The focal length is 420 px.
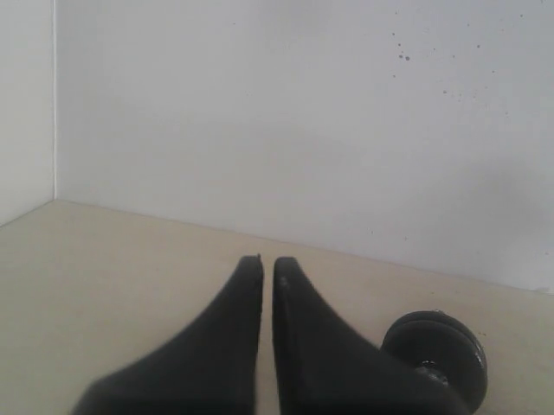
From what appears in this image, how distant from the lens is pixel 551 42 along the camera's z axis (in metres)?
0.56

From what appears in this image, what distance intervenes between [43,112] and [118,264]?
29.4 centimetres

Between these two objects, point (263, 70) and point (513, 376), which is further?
point (263, 70)

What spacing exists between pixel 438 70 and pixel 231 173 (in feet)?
1.12

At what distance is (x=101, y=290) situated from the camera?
20.23 inches

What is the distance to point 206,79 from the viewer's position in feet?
2.13

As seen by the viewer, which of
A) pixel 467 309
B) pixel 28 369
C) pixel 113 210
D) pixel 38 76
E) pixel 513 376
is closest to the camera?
pixel 28 369

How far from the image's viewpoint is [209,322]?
0.270 feet

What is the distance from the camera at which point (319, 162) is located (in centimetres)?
65.9

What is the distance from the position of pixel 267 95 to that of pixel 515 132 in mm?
356

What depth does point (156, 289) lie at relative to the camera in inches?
20.92

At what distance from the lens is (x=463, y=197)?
0.64 meters

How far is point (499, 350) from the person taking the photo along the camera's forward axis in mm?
509

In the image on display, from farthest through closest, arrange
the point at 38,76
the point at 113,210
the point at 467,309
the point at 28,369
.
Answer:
the point at 113,210 > the point at 38,76 > the point at 467,309 > the point at 28,369

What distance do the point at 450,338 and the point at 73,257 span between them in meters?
0.47

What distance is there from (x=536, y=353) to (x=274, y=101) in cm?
47.1

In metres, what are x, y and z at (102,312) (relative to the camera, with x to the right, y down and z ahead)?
(-0.191, 0.138, 0.475)

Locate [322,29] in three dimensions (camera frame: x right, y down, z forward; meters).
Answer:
(0.066, -0.222, 0.602)

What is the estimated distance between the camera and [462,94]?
0.60m

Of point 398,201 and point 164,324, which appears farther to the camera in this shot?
point 398,201

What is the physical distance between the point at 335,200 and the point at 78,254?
1.249 ft

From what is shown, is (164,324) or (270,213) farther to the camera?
(270,213)

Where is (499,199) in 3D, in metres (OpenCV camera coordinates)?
(0.330, 0.017, 0.632)
